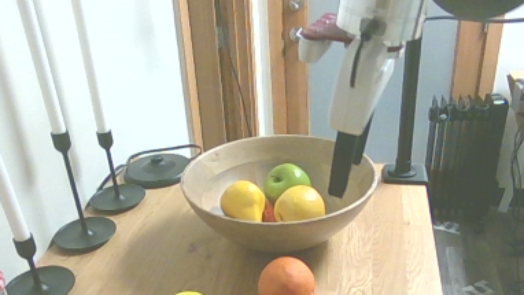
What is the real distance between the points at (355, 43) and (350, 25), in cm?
2.7
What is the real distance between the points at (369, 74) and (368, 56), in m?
0.016
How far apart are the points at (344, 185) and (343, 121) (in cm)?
10.9
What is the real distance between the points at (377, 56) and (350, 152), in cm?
11.5
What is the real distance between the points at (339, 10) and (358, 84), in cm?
9.9
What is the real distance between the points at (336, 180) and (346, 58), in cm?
15.3
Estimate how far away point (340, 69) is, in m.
0.505
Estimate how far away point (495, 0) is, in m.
0.406
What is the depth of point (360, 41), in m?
0.486
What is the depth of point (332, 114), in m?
0.523
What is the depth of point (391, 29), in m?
0.524
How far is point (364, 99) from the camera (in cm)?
50.6
